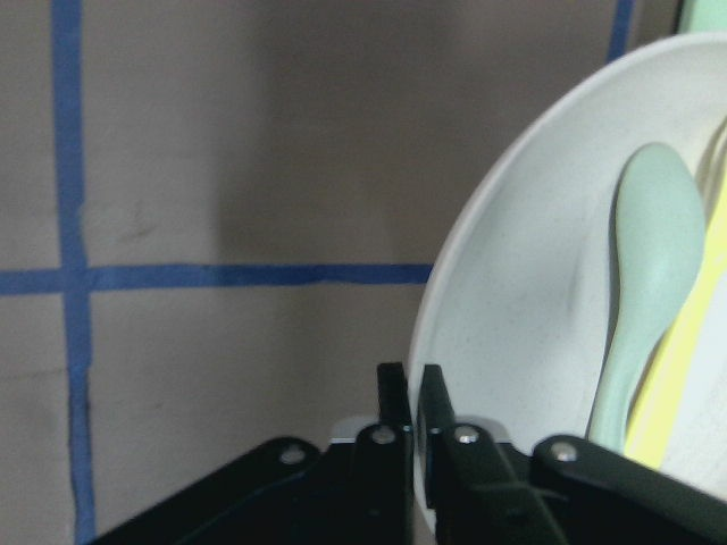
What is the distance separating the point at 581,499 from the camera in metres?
0.084

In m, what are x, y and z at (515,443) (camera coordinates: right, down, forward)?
(0.029, 0.036, 0.110)

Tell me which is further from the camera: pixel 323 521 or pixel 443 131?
pixel 443 131

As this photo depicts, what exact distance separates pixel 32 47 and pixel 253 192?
9.1 cm

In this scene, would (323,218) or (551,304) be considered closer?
(551,304)

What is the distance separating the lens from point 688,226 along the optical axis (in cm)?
18.2

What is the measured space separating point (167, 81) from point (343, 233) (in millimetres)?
92

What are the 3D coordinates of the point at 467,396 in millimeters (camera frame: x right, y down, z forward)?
(31, 42, 175)

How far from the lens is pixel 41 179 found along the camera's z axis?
0.648ft

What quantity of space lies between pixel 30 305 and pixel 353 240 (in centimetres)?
13.2

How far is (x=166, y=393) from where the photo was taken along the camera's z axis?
0.759ft

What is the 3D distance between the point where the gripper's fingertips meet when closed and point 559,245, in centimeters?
7.1

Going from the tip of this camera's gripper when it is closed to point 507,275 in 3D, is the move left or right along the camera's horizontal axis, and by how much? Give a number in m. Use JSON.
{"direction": "right", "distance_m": 0.032}

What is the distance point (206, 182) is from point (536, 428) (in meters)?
0.158

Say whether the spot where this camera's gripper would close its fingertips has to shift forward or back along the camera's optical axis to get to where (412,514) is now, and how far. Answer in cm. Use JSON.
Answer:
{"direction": "back", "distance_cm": 6.2}

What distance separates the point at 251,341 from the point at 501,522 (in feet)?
0.563

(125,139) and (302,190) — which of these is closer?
(125,139)

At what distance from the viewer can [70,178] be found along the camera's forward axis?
20.0 cm

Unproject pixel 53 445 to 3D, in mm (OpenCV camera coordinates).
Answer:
(-135, 74, 224)

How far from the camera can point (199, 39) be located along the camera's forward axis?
0.199 m

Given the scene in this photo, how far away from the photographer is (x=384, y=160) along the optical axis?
9.10 inches

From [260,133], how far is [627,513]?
0.588ft

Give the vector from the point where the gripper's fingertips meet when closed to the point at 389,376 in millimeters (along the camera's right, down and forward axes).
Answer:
(-7, -10, -16)

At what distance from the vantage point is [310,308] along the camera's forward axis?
0.239 meters

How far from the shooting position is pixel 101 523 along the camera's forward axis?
0.239m

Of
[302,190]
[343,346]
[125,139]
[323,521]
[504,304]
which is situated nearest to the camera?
[323,521]

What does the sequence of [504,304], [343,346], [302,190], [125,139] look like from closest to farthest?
[504,304]
[125,139]
[302,190]
[343,346]
